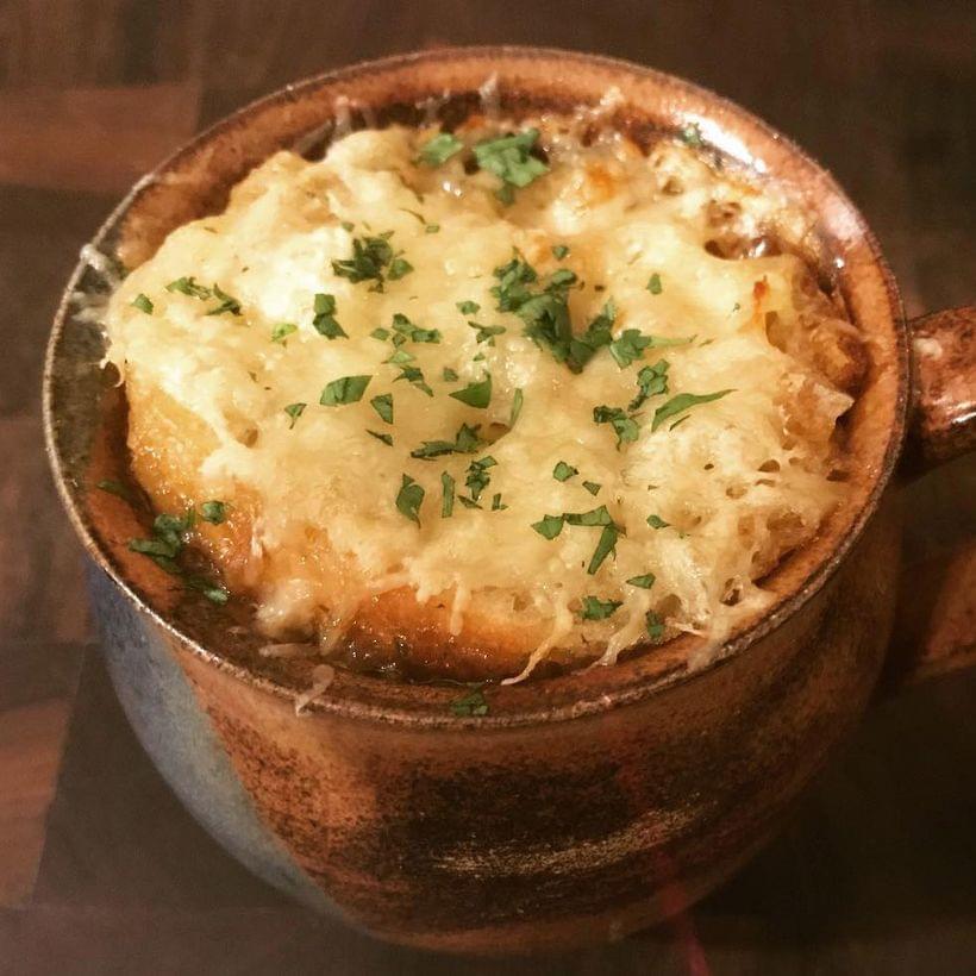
### Pixel (513, 142) — depth? [m]
That's 0.269 m.

### What's the camera's distance to the french onion soup? [m]
About 0.236 m.

### Is pixel (845, 458) in front of the parsley flake near (511, 161), as seen from the camera?
yes

### Depth of the mug rim from the viewer? [m]
It's about 0.203 m away.

